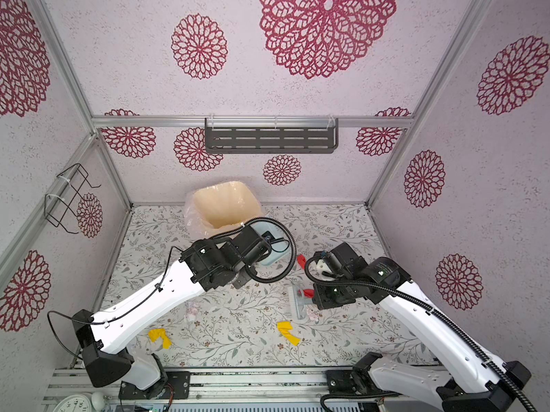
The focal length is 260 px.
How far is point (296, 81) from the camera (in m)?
0.855
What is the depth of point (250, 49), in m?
0.779
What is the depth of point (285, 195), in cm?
125.7
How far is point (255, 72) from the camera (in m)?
0.833
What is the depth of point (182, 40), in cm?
76.0
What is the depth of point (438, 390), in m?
0.470
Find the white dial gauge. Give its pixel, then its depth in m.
(76, 402), 0.694 m
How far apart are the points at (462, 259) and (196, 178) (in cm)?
100.6
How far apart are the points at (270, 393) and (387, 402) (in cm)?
33.9
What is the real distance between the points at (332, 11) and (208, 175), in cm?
70.5
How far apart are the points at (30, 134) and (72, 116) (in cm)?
22.4
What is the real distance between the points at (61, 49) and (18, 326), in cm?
79.1
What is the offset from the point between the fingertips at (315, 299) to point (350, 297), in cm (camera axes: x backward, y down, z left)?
15.9, -5.1, -3.0
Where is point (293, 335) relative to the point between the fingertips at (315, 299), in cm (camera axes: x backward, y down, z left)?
-11.3, 15.1, 3.9
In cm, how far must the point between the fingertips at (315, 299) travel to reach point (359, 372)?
21.0
